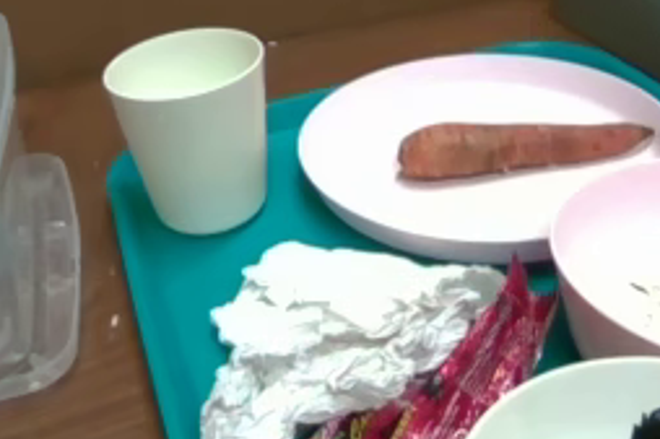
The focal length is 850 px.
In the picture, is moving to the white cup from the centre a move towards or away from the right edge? Away from.
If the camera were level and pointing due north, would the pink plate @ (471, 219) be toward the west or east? East.
